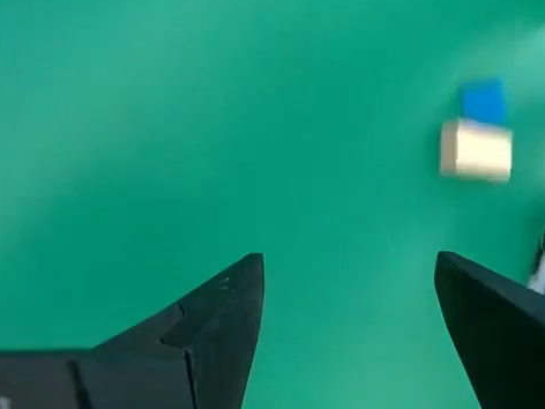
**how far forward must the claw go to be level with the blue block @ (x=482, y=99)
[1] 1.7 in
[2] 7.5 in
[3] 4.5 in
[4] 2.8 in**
[2]

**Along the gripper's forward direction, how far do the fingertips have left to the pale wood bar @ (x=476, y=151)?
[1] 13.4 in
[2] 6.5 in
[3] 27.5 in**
[2]

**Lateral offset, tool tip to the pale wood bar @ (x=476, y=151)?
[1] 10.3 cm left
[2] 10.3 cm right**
[2]

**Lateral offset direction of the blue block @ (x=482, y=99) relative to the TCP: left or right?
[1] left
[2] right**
[2]

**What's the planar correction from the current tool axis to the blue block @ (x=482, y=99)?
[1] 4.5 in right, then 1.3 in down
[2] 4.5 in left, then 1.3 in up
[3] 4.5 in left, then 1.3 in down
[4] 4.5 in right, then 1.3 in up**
[4]

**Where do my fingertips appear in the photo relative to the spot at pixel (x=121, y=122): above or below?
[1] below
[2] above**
[1]

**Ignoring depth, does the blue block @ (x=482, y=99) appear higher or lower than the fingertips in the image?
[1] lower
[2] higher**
[2]

